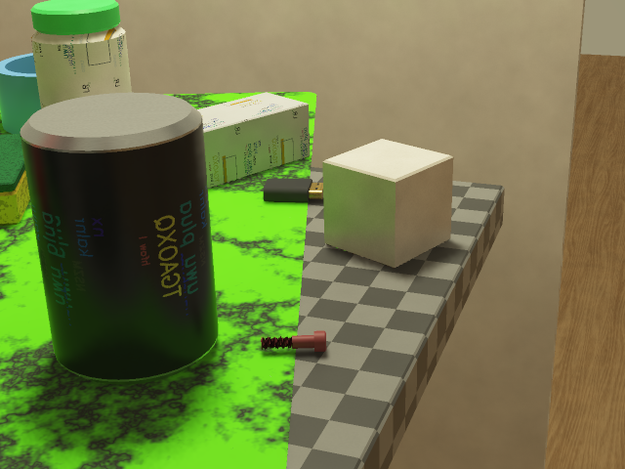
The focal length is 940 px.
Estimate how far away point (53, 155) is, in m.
0.361
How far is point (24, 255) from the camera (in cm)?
52.9
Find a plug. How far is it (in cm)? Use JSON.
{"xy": [292, 191], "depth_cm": 58.7}
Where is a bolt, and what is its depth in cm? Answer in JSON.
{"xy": [297, 342], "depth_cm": 41.9}
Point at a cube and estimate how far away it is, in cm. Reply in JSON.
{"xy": [388, 201], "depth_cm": 48.8}
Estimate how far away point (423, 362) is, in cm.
43.3
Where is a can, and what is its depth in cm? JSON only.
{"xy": [123, 234], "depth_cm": 37.1}
